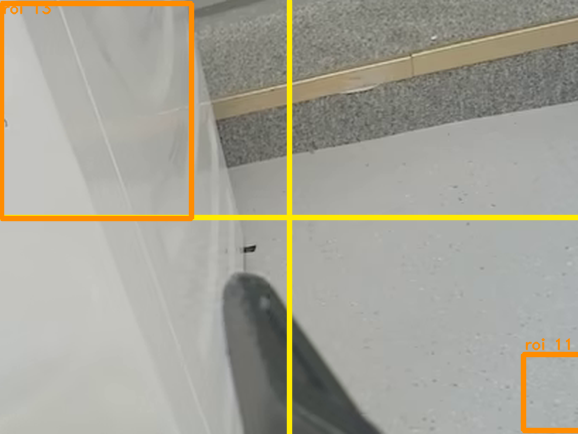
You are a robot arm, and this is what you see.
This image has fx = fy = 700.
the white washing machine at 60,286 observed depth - 36 cm
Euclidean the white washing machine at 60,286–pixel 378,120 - 80 cm
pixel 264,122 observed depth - 109 cm
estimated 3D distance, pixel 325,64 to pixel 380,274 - 36 cm
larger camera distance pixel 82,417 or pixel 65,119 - pixel 82,417
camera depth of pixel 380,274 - 89 cm
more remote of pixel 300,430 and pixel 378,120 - pixel 378,120
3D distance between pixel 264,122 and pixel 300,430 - 102 cm
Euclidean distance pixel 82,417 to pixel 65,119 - 21 cm
